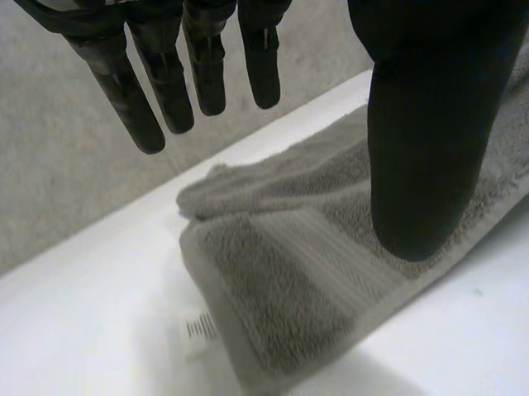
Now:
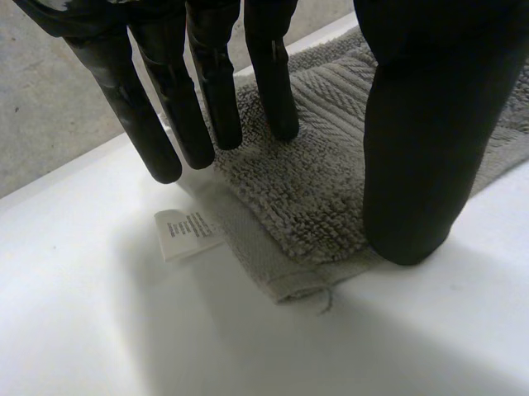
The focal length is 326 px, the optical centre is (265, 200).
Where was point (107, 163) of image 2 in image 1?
[131, 239]
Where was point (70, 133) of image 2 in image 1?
[96, 200]
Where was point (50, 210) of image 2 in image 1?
[86, 285]
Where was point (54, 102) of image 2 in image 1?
[84, 175]
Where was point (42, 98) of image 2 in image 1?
[75, 172]
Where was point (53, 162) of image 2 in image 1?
[79, 226]
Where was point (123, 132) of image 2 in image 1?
[141, 197]
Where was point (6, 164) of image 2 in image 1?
[40, 229]
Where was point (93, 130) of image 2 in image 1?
[115, 197]
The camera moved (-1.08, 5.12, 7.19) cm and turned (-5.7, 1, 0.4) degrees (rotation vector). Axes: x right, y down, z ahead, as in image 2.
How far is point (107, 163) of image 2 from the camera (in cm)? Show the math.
Same point in image 1: (131, 239)
Lens distortion: small
Corrected for the turn = (131, 239) rotated by (5.7, -1, -0.4) degrees = (125, 208)
Parallax in y = 208 - 163 = 45 px
Pixels from centre = 208 - 200 = 8 px
Depth = (focal length · move down - pixels from centre · move ahead) / parallax = (326 · 5.12 - 8 · 7.19) / 45 = (1669.12 - 57.52) / 45 = 1611.6 / 45 = 35.8 cm
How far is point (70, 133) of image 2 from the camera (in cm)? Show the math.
Same point in image 1: (96, 200)
Lens distortion: small
Corrected for the turn = (96, 200) rotated by (5.7, -1, -0.4) degrees = (88, 169)
Parallax in y = 169 - 133 = 36 px
Pixels from centre = 169 - 200 = -31 px
Depth = (focal length · move down - pixels from centre · move ahead) / parallax = (326 · 5.12 - (-31) · 7.19) / 36 = (1669.12 - (-222.89)) / 36 = 1892.01 / 36 = 52.6 cm
